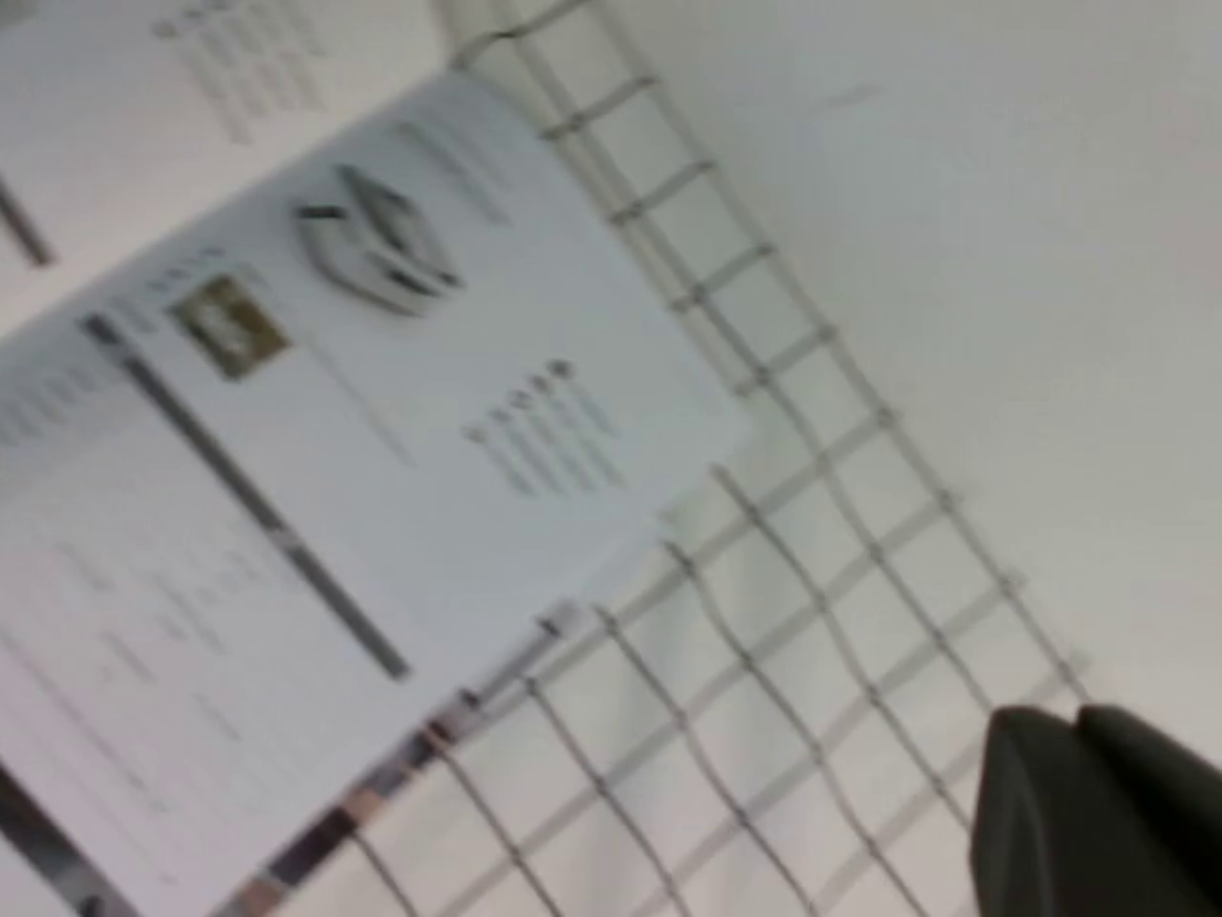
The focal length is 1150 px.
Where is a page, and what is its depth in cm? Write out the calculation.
Pixel: (358, 425)
Edge pixels: (119, 274), (467, 685)
Span in the image = √((467 − 119)² + (685 − 274)²) = 539 px
True span ≈ 19.7 cm
Depth = focal length × true span / span in the image = 1150 × 19.7 / 539 = 42.0 cm
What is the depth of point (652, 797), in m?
0.448
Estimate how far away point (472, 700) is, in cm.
43.4
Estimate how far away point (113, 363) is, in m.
0.417
